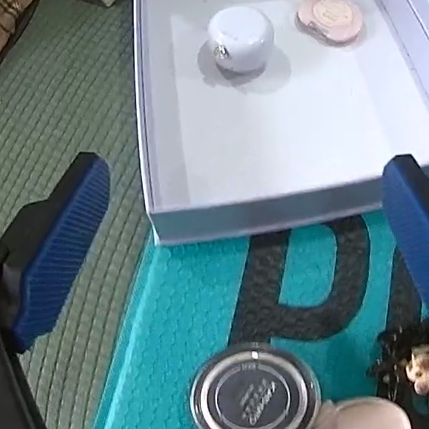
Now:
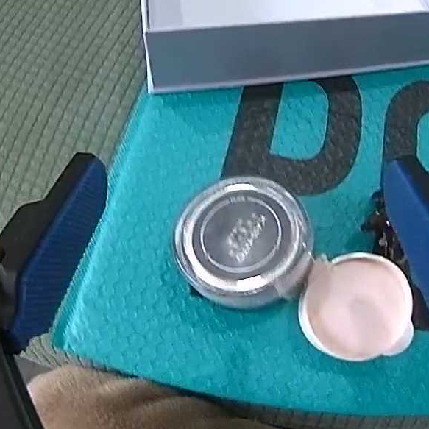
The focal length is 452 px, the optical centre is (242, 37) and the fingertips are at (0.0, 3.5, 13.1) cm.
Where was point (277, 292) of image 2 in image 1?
out of view
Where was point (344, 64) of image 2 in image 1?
[352, 204]
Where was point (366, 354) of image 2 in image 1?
out of view
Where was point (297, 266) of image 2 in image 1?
[306, 422]
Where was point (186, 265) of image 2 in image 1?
[202, 422]
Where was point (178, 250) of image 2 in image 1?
[193, 408]
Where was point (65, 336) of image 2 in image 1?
out of view
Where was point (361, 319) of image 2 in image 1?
out of view
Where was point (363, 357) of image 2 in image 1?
out of view
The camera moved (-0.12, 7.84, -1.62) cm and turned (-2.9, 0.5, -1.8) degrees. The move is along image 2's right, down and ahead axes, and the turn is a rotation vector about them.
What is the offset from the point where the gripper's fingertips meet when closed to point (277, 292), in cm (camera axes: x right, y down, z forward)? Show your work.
Match in image 1: out of view, so can't triangulate
Depth by eye ≈ 17.8 cm
Right of the camera ≈ 1.6 cm
Down from the camera ≈ 11.4 cm
Offset = (right, down, depth) − fingertips = (1.6, 11.4, 17.8) − (0.0, 3.5, 13.1) = (1.6, 7.9, 4.7) cm
Between the fingers? no
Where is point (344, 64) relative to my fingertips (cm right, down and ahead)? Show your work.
Match in image 1: (352, 204)
Lens distortion: too large to triangulate
Depth by eye ≈ 28.8 cm
Right of the camera = (x − centre x) × depth / focal length = (344 − 242) × 28.8 / 452 = 6.5 cm
Down from the camera = (y − centre y) × depth / focal length = (64 − 37) × 28.8 / 452 = 1.7 cm
Offset = (right, down, depth) − fingertips = (6.5, 1.7, 28.8) − (0.0, 3.5, 13.1) = (6.5, -1.8, 15.7) cm
Between the fingers? no
